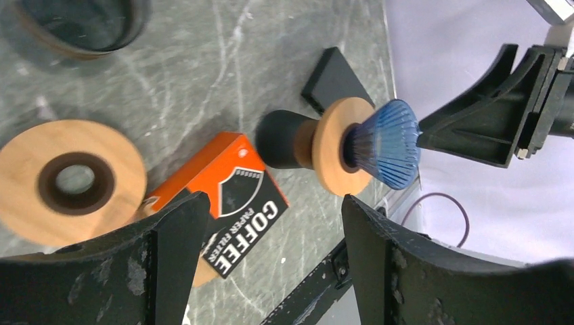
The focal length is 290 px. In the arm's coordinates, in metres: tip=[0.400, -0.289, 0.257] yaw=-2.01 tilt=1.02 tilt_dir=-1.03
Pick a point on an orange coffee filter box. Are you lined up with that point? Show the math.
Orange coffee filter box: at (224, 172)
Going straight down, the gripper lands at: (143, 163)
Offset right in the image ≈ 0.079 m
Offset up in the image ≈ -0.011 m
Image right, in the arm's axes = (cos(yaw), sin(yaw)) = (cos(-2.01), sin(-2.01)) = (-0.425, -0.905)
Image up, in the arm's axes = (-sin(yaw), cos(yaw)) = (0.905, -0.425)
Move = offset right × image right + offset up × image up = 0.079 × (-0.425, -0.905) + (-0.011) × (0.905, -0.425) = (-0.044, -0.067) m
New position = tip + move = (0.400, -0.289) + (-0.044, -0.067) = (0.356, -0.356) m
Length of the move = √((-0.044)² + (-0.067)²) = 0.080 m
Lined up (within 0.02 m)? 0.080 ≥ 0.02, so no
